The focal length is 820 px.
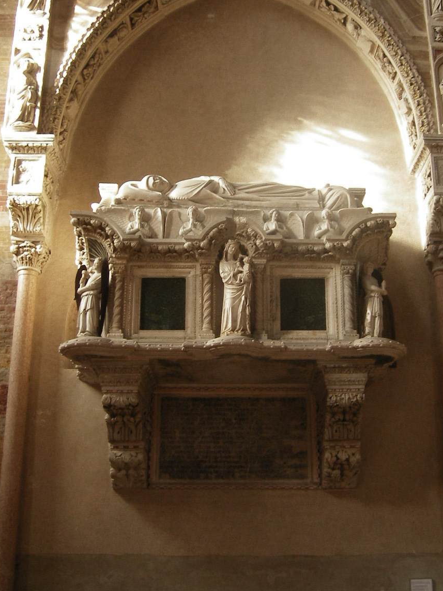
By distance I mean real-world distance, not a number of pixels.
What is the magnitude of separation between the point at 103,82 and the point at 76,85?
452 mm

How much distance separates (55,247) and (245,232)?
2.09 metres

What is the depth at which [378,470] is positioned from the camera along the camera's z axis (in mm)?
7342

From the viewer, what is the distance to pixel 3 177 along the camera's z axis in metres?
8.13

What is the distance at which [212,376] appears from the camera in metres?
7.24

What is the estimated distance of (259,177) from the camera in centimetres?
826

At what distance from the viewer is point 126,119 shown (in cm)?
849

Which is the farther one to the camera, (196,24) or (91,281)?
(196,24)

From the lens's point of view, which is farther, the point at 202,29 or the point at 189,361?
the point at 202,29

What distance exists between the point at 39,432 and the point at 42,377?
1.63 ft

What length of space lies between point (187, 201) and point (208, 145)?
125cm

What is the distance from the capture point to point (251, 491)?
7.31 meters

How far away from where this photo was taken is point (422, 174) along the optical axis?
7.94 metres

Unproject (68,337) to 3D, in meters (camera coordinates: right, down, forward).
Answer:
(-1.41, 0.39, 7.70)

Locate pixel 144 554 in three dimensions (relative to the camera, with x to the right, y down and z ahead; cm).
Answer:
(-65, 220, 717)

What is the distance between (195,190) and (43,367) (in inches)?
84.4

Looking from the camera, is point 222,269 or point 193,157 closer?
point 222,269

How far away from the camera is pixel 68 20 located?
8.43 m

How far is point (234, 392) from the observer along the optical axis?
7.45 metres

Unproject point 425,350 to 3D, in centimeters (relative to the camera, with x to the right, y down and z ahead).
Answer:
(191, 52, 765)

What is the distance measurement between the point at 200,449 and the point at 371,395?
162 centimetres
